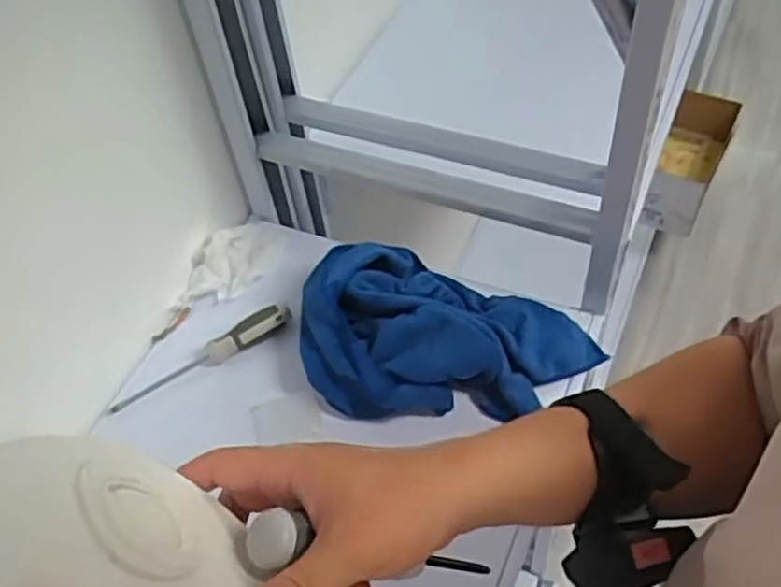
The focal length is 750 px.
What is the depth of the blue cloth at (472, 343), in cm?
68.3
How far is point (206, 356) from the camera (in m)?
0.71
